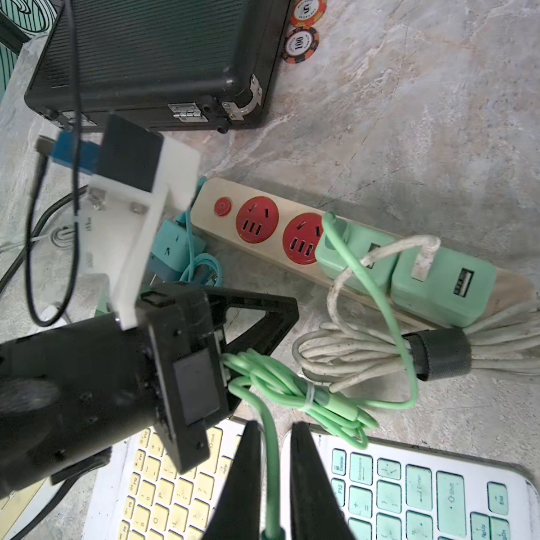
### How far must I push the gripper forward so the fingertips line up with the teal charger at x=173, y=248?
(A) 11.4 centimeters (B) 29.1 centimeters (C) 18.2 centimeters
C

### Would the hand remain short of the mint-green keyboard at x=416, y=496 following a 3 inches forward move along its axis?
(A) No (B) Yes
A

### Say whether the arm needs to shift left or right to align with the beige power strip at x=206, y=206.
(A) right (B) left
B

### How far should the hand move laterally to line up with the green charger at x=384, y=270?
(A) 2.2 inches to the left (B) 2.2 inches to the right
B

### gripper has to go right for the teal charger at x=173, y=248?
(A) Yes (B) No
B

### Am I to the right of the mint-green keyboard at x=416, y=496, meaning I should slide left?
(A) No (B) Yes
A

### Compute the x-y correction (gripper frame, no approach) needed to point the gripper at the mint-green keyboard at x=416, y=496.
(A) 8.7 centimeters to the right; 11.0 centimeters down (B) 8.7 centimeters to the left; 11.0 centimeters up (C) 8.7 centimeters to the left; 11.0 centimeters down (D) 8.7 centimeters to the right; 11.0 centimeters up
A

